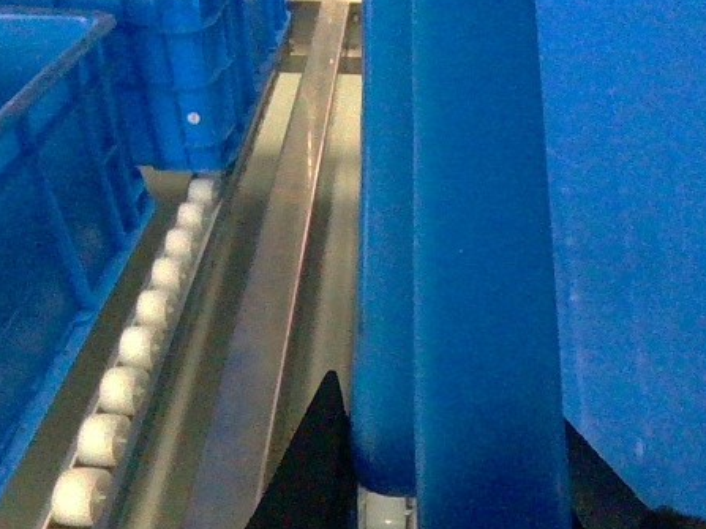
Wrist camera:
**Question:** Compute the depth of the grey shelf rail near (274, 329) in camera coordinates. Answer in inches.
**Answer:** 16.3 in

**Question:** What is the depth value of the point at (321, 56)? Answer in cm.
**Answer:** 73.9 cm

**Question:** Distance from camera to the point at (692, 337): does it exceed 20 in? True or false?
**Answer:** False

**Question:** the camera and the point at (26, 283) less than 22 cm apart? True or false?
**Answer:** False

